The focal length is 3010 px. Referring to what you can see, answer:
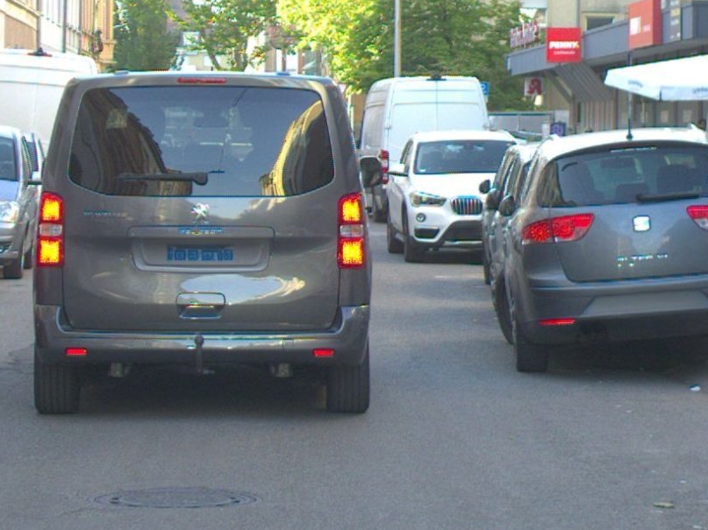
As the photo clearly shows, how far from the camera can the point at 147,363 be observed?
15.5m

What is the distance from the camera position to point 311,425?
1629 centimetres

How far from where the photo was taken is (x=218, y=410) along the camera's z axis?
17.0m

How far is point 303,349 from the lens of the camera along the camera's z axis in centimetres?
1560

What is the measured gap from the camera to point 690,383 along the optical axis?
19871 mm

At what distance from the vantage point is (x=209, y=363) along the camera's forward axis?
15.6m

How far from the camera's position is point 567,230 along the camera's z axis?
1959 cm

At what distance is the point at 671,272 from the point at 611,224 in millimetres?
499

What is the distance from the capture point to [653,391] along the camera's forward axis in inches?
751

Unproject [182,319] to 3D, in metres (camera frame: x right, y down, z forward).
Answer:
(-0.89, 0.28, 15.66)

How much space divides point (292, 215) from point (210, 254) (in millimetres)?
476

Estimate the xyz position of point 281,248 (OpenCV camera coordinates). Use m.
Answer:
(-0.38, -0.09, 15.68)

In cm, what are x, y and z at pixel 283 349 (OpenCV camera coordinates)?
(-36, 44, 1558)

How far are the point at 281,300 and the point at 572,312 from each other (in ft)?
13.5

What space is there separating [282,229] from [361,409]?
3.39 ft

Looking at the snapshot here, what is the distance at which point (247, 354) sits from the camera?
1557 centimetres

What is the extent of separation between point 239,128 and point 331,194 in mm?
617
